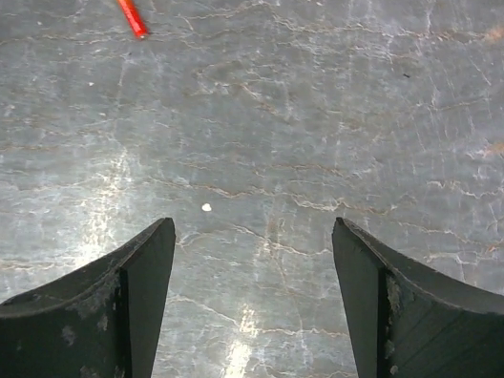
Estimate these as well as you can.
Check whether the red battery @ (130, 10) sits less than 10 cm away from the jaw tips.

no

